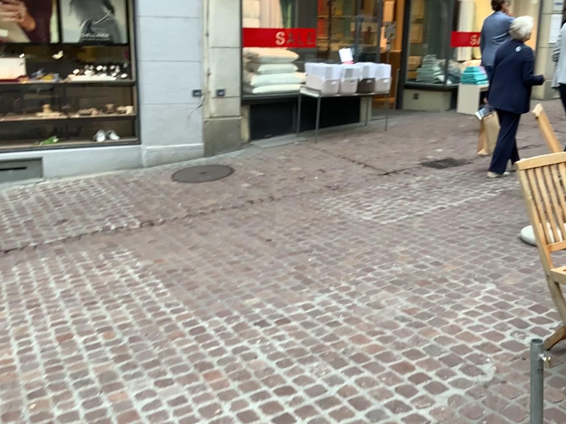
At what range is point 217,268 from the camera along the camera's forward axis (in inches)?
179

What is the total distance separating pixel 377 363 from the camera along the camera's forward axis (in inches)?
120

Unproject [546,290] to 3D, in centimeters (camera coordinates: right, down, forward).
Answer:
(152, 45, 372)

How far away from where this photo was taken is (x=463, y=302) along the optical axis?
11.9 feet

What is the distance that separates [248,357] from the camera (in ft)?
10.6

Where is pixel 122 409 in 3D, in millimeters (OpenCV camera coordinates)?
(-679, 841, 2857)

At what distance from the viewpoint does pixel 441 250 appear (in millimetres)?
4532

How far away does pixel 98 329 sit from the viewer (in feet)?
12.2

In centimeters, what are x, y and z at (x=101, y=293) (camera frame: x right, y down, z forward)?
(-116, 52, 427)

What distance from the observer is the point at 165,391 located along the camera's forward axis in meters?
2.97

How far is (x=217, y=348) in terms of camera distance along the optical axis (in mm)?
3353

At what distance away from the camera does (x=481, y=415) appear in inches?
101
